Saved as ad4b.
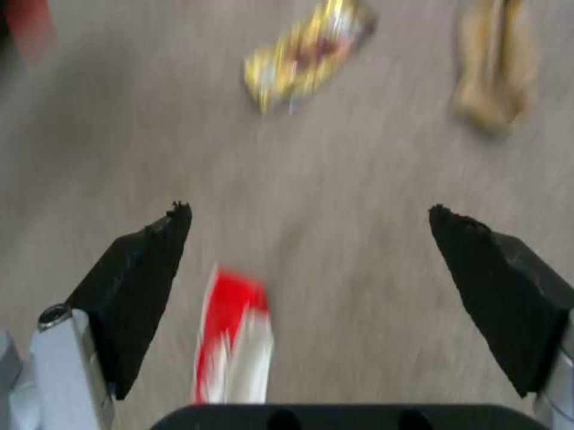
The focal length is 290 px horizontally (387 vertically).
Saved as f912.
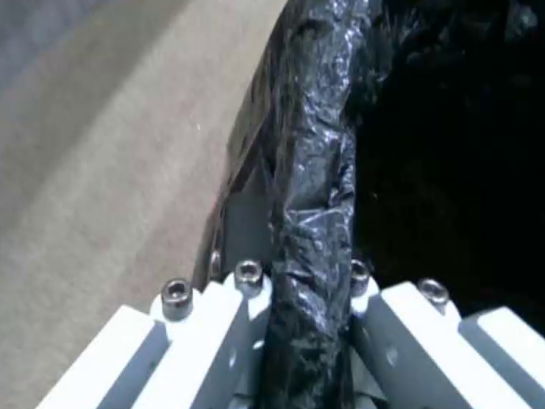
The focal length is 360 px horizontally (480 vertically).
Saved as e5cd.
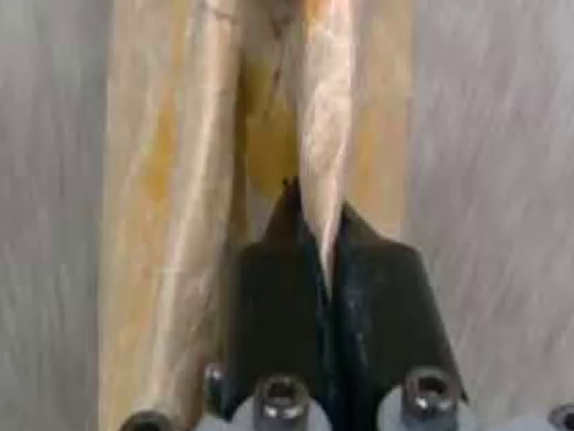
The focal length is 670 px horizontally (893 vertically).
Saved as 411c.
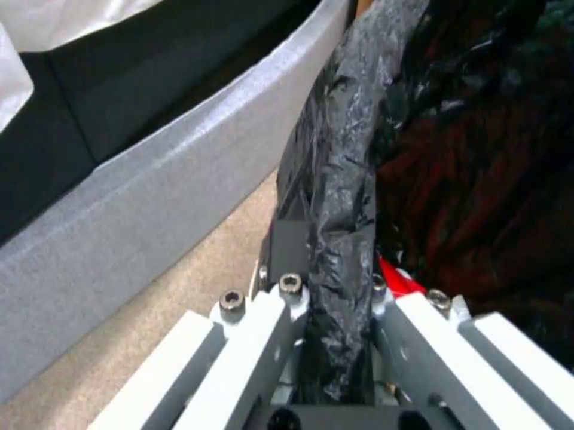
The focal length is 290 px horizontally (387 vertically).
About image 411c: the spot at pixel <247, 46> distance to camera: 498 millimetres
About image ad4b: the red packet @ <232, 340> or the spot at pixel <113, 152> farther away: The spot at pixel <113, 152>
